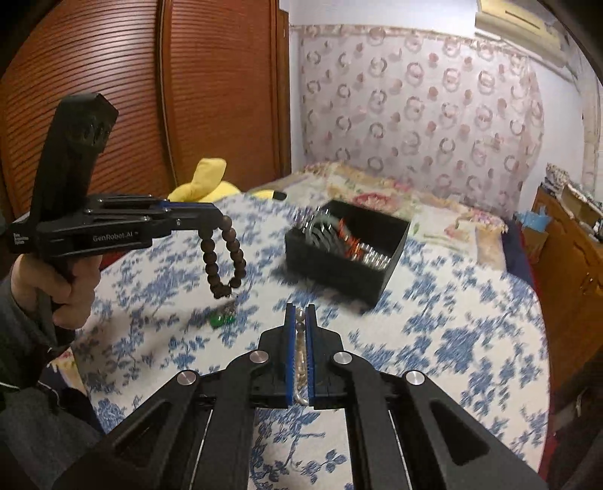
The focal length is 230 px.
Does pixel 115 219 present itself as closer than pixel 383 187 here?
Yes

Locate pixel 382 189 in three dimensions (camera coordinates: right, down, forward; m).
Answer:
(0.482, -0.380, 1.272)

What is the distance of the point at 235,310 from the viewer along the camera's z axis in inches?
10.11

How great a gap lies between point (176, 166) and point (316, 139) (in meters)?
1.674

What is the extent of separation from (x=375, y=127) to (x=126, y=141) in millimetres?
1892

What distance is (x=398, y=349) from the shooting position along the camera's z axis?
20.7cm

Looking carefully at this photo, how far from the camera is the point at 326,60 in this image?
5.210 feet

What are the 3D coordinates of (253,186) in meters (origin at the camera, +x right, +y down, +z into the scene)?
(-0.269, -0.393, 1.288)

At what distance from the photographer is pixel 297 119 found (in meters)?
2.071

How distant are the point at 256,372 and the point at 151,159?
975mm

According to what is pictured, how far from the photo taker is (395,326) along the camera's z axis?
23.1 centimetres

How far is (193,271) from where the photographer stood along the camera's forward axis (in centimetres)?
31.3

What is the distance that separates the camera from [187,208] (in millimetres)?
159

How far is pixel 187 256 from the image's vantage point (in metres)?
0.341

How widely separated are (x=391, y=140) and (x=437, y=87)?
0.680 meters

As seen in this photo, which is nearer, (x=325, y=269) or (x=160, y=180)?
(x=325, y=269)

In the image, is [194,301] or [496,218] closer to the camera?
[194,301]
